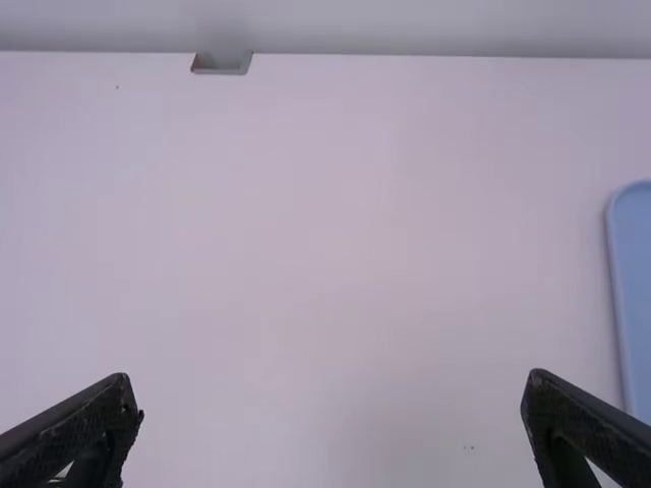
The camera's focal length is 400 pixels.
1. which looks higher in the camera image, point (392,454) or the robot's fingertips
The robot's fingertips are higher in the camera image.
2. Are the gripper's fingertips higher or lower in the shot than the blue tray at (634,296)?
In the shot, the gripper's fingertips appear lower than the blue tray at (634,296).
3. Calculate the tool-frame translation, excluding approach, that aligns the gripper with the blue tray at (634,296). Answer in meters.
The in-plane displacement from the gripper axis to the blue tray at (634,296) amounts to 0.215 m right and 0.079 m down.
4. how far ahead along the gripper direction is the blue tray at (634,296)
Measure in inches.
Moving straight along its axis, the tool tip reaches the level of the blue tray at (634,296) after 6.5 in.
